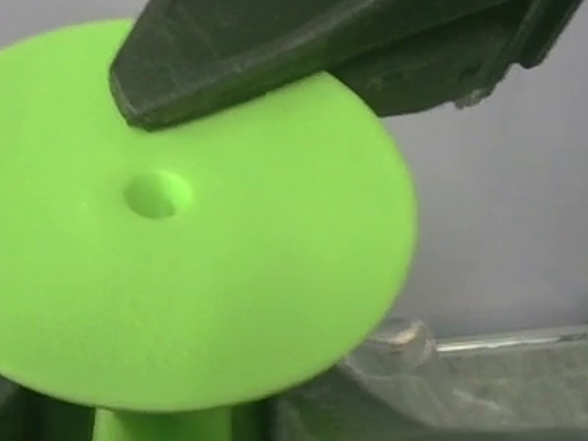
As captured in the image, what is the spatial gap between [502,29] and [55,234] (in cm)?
9.8

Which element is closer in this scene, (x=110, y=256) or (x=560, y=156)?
(x=110, y=256)

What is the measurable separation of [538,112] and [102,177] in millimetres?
575

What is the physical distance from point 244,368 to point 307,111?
46 millimetres

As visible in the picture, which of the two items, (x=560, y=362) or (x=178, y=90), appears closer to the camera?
(x=178, y=90)

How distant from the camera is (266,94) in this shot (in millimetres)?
120

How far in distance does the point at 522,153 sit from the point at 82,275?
604mm

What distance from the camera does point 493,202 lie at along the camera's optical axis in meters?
0.688

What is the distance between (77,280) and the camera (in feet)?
0.302

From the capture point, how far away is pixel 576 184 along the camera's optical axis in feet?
2.172

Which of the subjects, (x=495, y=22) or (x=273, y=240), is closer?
(x=273, y=240)

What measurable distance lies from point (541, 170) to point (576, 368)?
0.569 ft

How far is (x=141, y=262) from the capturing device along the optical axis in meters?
0.096

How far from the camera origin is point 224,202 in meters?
0.104

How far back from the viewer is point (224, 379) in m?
0.087

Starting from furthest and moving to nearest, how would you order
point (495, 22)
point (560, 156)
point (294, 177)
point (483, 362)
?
point (483, 362), point (560, 156), point (495, 22), point (294, 177)

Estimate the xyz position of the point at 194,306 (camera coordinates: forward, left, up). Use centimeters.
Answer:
(9.3, 1.3, -1.1)

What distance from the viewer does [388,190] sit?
10.7 centimetres

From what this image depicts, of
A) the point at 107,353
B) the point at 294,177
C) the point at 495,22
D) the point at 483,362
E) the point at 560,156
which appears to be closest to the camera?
the point at 107,353

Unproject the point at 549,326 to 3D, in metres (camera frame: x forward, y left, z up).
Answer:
(0.752, -0.245, -0.103)

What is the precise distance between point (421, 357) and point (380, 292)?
2.171 feet

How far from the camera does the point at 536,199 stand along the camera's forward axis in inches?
26.70

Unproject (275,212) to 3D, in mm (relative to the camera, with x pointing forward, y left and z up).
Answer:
(104, 3, 1)
